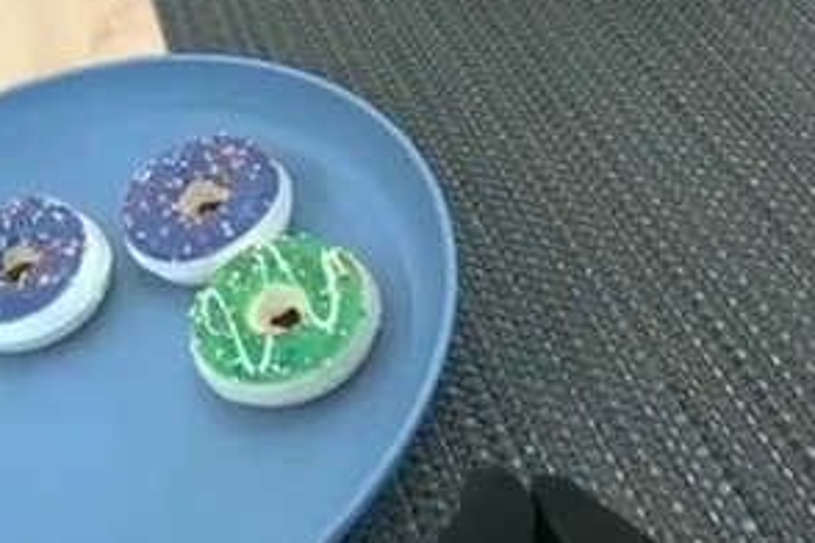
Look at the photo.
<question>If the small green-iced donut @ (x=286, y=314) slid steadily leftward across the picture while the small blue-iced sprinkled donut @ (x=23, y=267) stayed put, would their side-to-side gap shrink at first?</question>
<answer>yes</answer>
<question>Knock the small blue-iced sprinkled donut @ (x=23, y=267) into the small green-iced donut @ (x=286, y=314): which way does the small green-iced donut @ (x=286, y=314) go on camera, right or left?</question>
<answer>right</answer>
